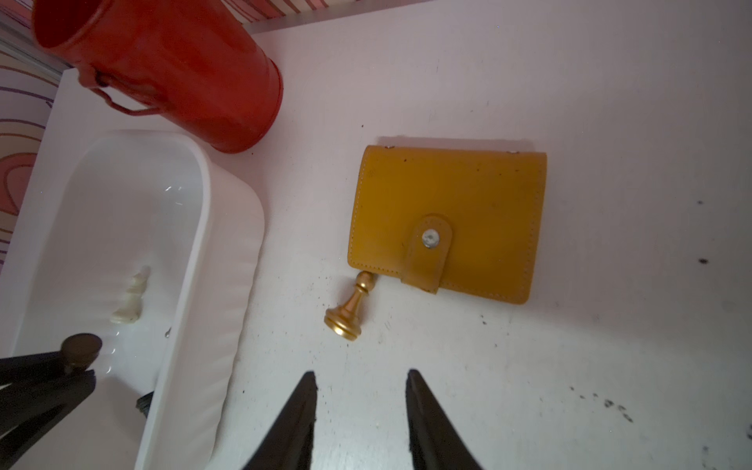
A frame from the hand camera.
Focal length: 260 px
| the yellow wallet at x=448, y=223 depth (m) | 0.15 |
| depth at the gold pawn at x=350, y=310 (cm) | 16 |
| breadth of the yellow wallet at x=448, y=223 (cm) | 11 |
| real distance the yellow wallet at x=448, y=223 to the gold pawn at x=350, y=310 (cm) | 8 |
